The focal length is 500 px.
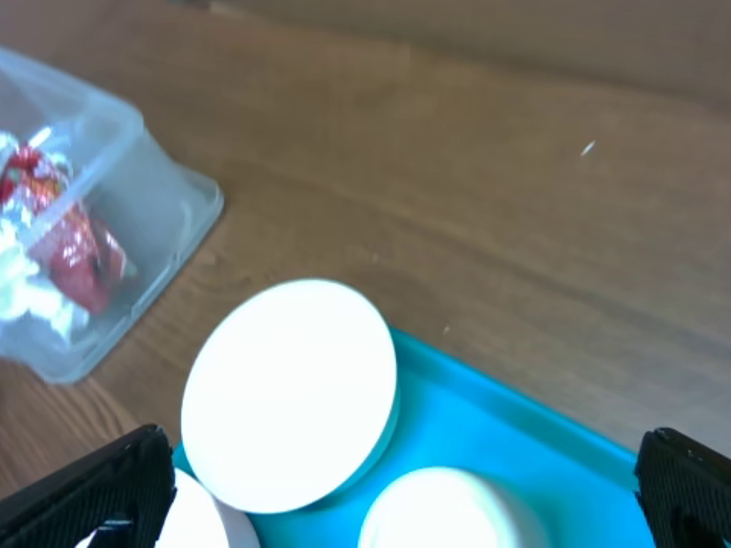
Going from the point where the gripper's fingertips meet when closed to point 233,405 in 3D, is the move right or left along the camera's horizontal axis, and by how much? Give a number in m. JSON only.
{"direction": "left", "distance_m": 0.074}

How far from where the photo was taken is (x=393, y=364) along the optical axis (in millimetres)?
239

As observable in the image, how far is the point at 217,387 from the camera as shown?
26.5cm

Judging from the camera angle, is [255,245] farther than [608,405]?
Yes

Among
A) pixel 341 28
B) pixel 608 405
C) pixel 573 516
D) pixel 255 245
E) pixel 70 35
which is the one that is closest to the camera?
pixel 573 516

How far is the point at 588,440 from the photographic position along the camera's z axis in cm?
22.2

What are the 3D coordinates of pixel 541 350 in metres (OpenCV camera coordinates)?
(0.098, 0.043, 0.266)

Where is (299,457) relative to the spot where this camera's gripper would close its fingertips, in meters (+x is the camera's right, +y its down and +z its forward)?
(-0.038, 0.050, 0.136)

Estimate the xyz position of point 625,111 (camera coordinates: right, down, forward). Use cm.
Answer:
(17.9, -11.2, 32.5)

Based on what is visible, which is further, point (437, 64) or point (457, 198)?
point (437, 64)

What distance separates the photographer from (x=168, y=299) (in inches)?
15.19

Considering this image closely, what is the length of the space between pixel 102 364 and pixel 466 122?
324mm

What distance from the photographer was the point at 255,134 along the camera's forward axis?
453mm

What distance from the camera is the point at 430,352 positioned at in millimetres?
271

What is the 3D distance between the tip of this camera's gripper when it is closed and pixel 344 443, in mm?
140

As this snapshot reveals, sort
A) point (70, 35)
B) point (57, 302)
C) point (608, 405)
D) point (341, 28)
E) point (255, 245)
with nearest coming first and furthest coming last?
point (608, 405) → point (57, 302) → point (255, 245) → point (341, 28) → point (70, 35)

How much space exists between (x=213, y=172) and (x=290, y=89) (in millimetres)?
108

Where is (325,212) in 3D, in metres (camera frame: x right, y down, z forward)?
(-0.029, -0.046, 0.375)

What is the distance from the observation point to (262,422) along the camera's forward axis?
24.7cm

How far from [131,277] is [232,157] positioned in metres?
0.141

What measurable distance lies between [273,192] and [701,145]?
1.006 feet

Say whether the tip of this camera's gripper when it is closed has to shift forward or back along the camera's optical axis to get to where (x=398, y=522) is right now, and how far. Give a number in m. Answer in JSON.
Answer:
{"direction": "forward", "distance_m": 0.073}

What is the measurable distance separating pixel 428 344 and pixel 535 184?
0.130 meters

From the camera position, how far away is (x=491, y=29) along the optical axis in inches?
14.81

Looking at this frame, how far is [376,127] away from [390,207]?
8.8cm

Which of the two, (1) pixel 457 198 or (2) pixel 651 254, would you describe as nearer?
(2) pixel 651 254

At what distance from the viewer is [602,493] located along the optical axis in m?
0.219
